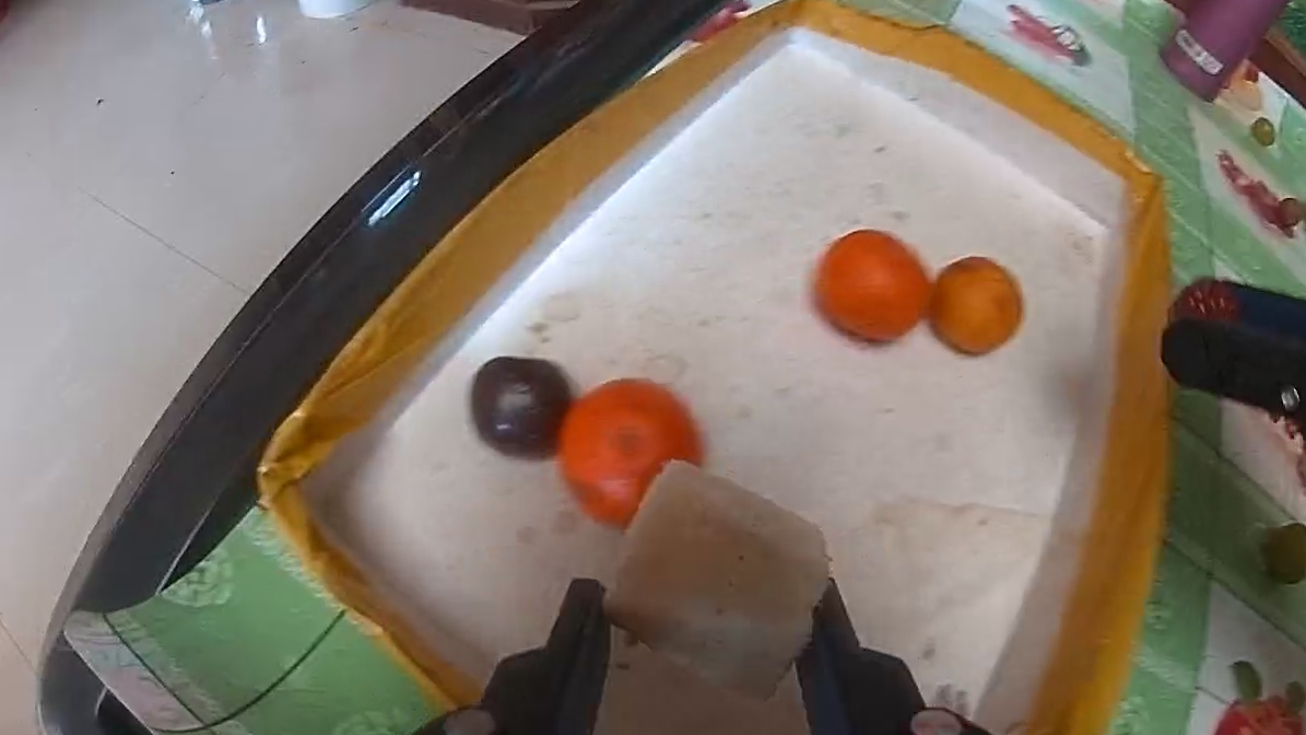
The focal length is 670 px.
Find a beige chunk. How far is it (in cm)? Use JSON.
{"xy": [722, 576], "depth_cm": 10.4}
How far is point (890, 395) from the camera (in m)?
0.204
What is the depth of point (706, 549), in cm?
10.6
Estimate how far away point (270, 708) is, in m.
0.119
